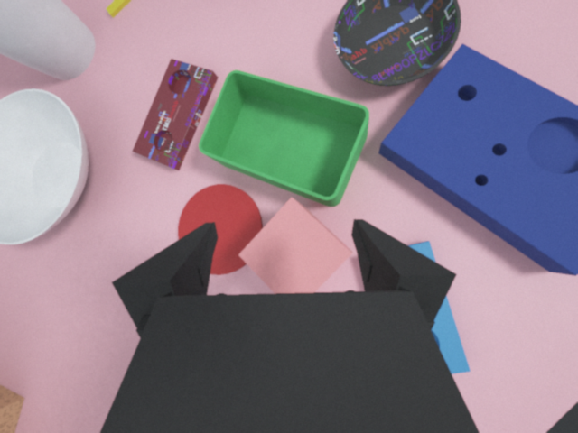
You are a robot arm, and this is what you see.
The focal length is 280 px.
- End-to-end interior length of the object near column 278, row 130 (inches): 4.9 inches
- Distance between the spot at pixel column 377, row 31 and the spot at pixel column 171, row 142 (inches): 9.0 inches
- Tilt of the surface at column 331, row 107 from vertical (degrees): 0 degrees
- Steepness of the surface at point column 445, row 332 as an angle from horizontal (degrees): 0 degrees
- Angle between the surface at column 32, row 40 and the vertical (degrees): 3 degrees
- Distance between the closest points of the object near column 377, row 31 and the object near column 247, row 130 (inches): 1.1 inches
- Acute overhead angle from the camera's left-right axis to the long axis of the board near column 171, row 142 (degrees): 67 degrees
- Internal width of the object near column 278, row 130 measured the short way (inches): 2.9 inches
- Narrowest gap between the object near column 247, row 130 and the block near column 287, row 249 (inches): 0.3 inches
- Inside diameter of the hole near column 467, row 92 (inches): 0.5 inches
